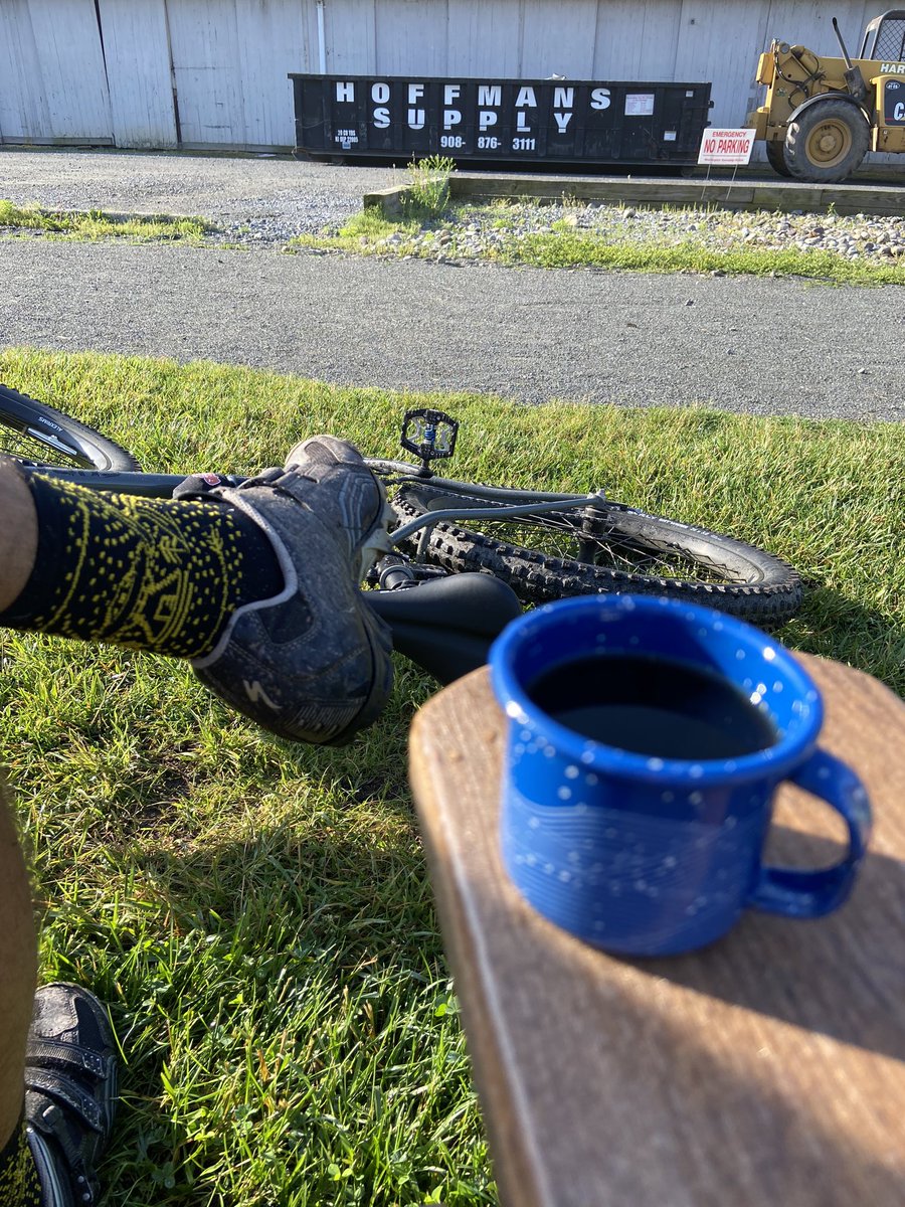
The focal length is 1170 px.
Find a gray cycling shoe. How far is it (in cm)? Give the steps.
Pixel: (318, 602)
Opposite edges: (298, 740), (325, 436)
Apparent span = √((325 − 298)² + (740 − 436)²) = 305 px
True span ≈ 29.9 cm
Depth = focal length × true span ÷ apparent span = 1170 × 29.9 ÷ 305 = 114.7 cm
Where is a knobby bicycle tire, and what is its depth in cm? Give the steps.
Pixel: (607, 555)
Opposite edges: (400, 519), (798, 587)
Apparent span = √((798 − 400)² + (587 − 519)²) = 404 px
True span ≈ 60.7 cm
Depth = focal length × true span ÷ apparent span = 1170 × 60.7 ÷ 404 = 175.8 cm
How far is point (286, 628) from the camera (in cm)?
110.6
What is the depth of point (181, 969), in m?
1.196
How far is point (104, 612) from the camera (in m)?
1.056
